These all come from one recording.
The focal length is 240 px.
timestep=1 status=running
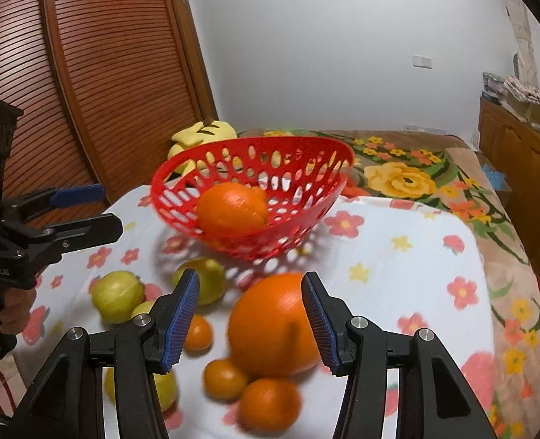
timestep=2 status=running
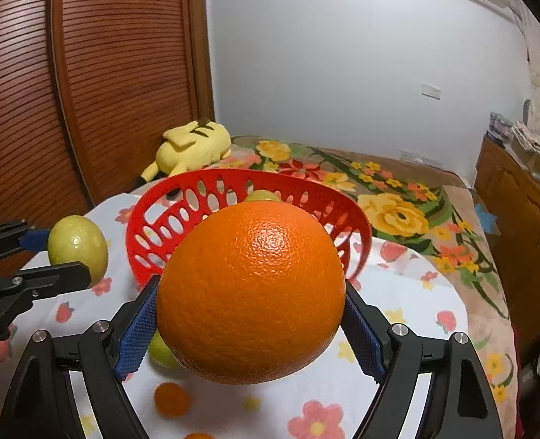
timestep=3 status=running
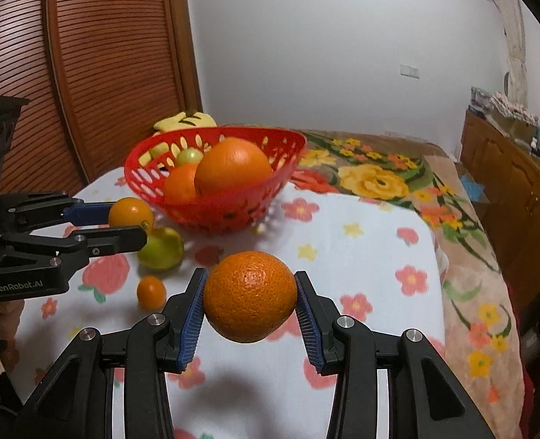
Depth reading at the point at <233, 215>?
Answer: 10.1 inches
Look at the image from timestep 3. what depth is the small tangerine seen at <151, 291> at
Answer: 8.2 inches
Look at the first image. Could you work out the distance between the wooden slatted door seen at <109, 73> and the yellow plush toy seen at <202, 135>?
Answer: 21.8 inches
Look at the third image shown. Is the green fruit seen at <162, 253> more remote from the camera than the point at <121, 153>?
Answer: no
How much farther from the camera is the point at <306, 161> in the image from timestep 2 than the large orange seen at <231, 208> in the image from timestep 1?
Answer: 37.1 inches
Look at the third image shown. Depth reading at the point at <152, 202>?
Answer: 8.9 inches
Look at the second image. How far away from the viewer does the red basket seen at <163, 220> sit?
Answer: 10.7 inches
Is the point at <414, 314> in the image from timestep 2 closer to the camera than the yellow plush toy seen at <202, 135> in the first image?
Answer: yes
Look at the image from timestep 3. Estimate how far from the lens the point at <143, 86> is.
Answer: 35.7 inches
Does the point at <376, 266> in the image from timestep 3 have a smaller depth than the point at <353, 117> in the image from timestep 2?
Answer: yes
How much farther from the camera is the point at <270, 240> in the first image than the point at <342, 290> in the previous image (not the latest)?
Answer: 4.6 inches
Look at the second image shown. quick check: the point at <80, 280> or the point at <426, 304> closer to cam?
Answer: the point at <80, 280>
